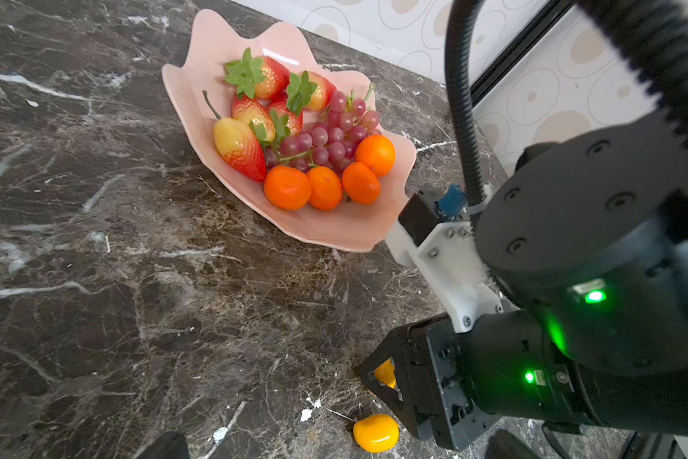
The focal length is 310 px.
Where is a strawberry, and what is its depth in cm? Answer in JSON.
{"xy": [236, 143], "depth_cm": 24.6}
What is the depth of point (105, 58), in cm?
27.6
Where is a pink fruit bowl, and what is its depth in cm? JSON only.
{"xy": [349, 227], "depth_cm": 30.3}
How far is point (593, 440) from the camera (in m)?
0.427
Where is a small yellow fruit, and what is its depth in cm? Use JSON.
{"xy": [377, 431], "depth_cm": 24.2}
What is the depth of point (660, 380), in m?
0.115
